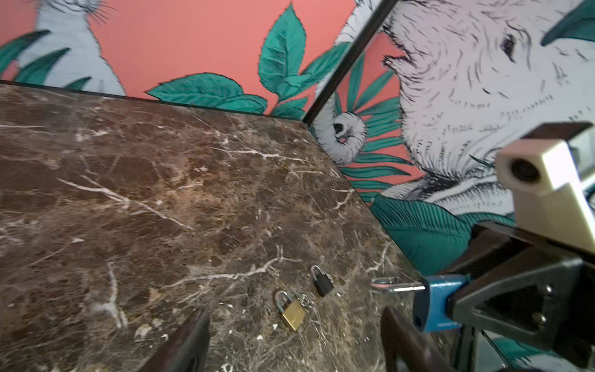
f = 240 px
**Say the depth of the point at (x=40, y=357). (Unit: cm)**
About 19.8cm

**Say the depth of the point at (x=86, y=155). (Unit: cm)**
About 32.6cm

**Say the depth of the point at (x=221, y=353). (Unit: cm)**
About 27.6cm

**Say the depth of the point at (x=355, y=70). (Unit: cm)**
About 78.3cm

**Say the depth of the point at (x=488, y=253). (Unit: cm)**
About 18.6cm

**Say the depth of the point at (x=352, y=88). (Unit: cm)**
About 79.8cm

